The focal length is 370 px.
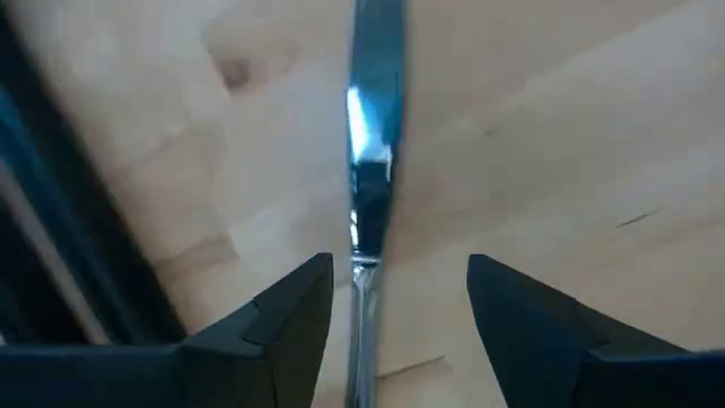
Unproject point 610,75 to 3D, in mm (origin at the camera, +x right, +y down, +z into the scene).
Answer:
(87, -47, 129)

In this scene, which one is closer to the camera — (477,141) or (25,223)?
(477,141)

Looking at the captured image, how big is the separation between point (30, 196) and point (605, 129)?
0.243m

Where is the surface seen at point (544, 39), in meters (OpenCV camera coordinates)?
(0.065, -0.061, 0.131)

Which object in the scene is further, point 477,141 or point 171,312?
point 171,312

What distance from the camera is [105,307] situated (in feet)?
0.549

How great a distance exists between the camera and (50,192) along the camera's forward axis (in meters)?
0.161

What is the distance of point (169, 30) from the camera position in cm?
15.5

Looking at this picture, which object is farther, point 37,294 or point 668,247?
point 37,294

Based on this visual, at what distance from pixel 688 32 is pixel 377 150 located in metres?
0.113

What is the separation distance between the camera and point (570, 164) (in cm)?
13.7

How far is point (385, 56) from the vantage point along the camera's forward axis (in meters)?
0.138

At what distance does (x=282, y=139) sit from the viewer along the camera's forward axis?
15.5cm

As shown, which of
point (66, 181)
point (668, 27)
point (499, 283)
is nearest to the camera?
point (499, 283)

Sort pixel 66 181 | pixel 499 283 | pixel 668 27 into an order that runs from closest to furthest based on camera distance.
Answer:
pixel 499 283, pixel 668 27, pixel 66 181

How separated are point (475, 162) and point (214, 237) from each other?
0.120 meters

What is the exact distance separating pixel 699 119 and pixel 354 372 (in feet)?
0.549

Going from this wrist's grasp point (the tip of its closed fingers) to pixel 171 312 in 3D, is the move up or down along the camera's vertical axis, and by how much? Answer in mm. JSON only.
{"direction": "down", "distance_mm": 32}

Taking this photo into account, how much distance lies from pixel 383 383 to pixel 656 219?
13.1cm

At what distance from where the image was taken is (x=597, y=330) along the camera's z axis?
0.205ft

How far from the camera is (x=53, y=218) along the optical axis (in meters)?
0.163

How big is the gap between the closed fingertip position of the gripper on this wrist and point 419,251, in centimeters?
4.6

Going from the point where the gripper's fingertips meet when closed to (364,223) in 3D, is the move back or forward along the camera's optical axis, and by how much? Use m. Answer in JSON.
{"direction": "forward", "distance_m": 0.041}

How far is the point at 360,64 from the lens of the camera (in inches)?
5.48

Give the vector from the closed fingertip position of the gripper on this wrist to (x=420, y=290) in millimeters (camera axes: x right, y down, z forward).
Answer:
(14, 16, 48)

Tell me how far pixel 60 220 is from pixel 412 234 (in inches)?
6.16

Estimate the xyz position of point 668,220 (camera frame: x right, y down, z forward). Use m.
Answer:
(0.113, 0.005, 0.135)
